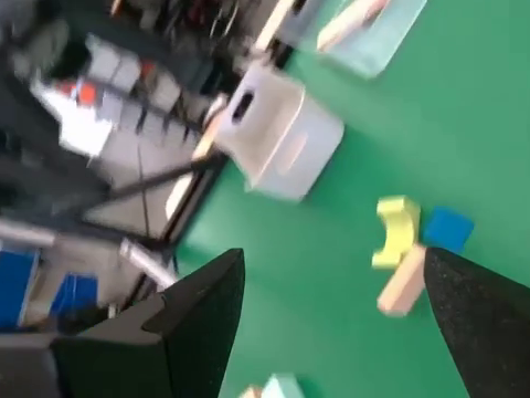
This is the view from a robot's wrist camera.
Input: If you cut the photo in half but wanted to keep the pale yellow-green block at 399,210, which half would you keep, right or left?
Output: right
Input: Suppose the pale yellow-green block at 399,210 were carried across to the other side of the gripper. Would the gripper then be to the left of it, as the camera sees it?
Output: no
